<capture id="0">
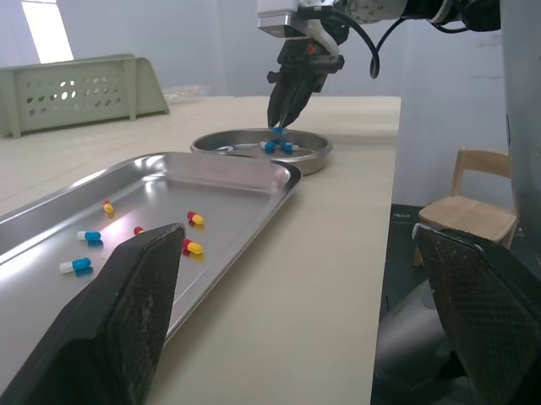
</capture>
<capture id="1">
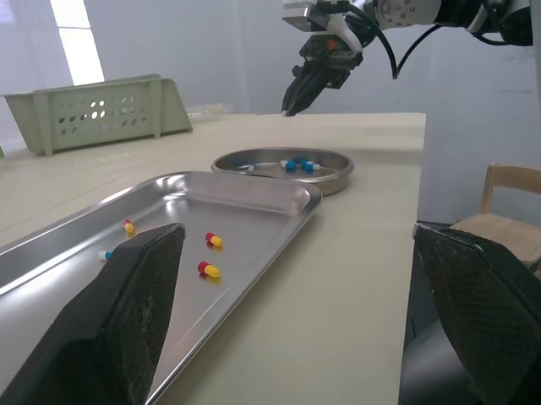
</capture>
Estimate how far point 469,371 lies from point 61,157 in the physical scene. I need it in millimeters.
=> 735 millimetres
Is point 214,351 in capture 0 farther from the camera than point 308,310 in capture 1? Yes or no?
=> no
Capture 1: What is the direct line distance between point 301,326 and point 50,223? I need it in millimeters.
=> 303 millimetres
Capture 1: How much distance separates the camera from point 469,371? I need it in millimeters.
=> 75 millimetres
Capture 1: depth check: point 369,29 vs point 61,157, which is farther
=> point 61,157
